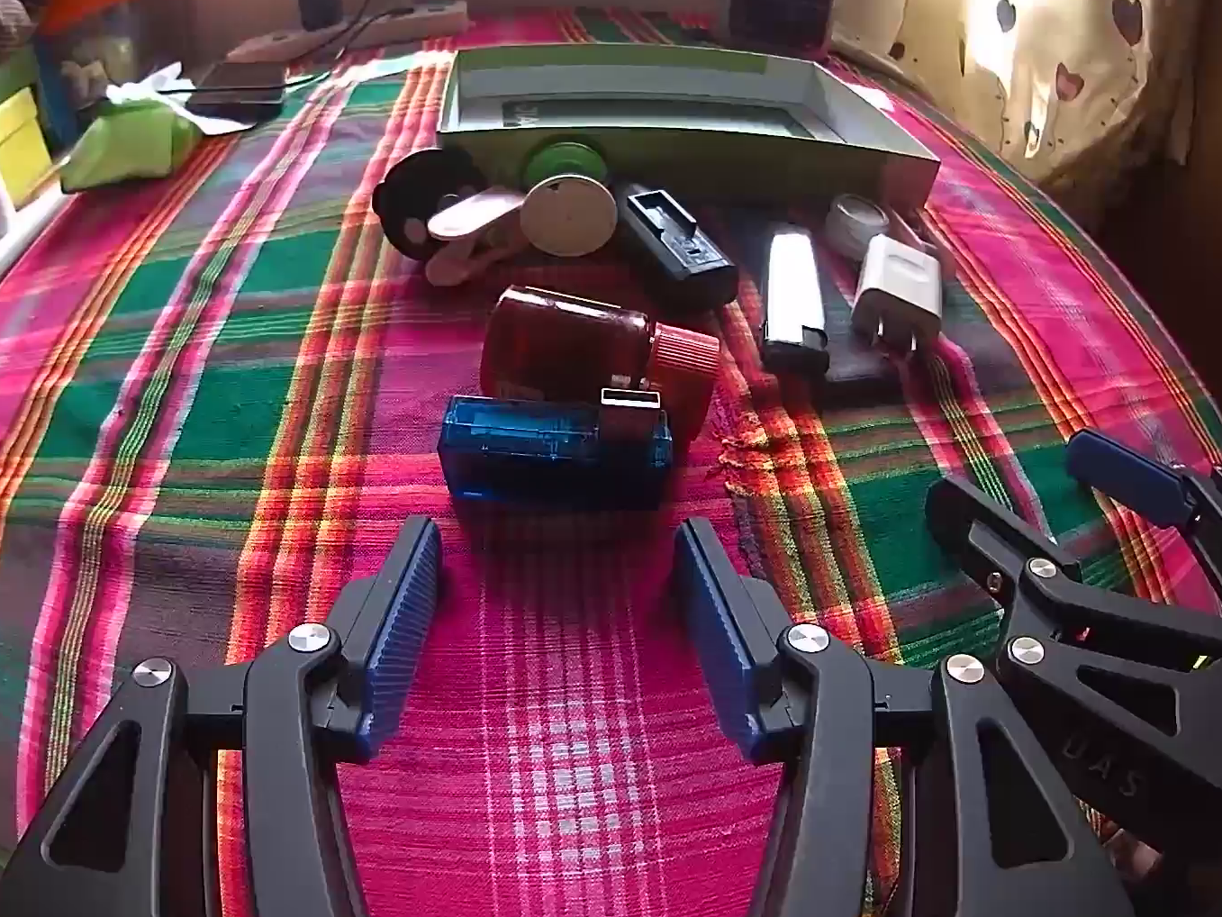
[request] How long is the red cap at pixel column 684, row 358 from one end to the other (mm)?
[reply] 23 mm
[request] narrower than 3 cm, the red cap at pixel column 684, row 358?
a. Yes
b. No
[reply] a
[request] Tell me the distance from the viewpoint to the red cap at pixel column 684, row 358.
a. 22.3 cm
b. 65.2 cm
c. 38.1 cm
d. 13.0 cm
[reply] d
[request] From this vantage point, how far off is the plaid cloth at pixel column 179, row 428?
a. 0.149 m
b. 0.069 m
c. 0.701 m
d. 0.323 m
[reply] a
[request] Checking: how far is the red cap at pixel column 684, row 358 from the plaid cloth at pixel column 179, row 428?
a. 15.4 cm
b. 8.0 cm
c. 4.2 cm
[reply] a
